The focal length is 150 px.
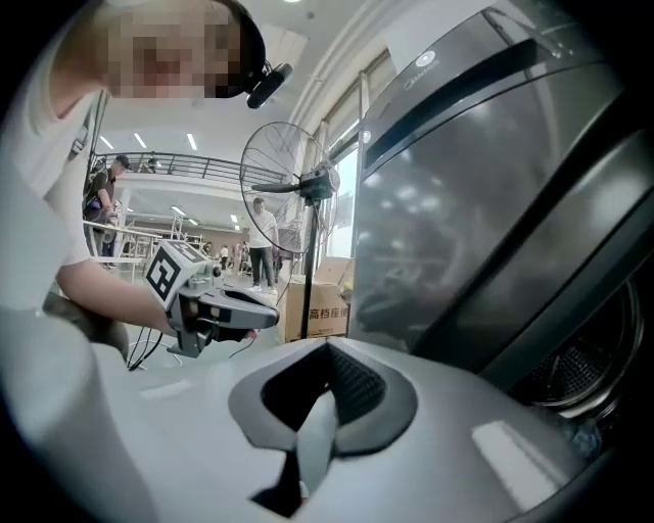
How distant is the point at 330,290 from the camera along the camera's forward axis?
3.490ft

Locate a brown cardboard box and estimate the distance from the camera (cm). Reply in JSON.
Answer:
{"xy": [324, 306], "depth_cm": 105.0}

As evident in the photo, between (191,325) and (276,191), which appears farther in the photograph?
(276,191)

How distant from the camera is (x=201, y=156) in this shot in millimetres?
3563

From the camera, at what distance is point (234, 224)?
18.018 ft

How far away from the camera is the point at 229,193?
4.008 metres

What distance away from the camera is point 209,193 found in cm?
373.9

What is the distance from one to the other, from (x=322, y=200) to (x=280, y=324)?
2.946 feet

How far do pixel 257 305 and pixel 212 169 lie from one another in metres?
5.614

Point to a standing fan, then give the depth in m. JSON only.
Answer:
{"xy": [291, 189], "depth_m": 0.758}

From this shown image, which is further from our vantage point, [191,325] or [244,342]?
[244,342]

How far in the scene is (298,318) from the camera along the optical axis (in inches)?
38.37

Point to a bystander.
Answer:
(264, 244)

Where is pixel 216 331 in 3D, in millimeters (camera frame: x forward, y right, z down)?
(181, -153, 102)

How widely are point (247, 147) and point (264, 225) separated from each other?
13.87 inches

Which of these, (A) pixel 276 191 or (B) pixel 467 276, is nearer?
(B) pixel 467 276

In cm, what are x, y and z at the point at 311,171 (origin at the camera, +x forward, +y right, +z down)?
(74.5, -7.1, -46.3)

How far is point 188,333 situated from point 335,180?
0.808 metres

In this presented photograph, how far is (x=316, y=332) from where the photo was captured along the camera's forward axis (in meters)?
1.032

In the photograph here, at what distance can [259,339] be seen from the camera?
40.81 inches
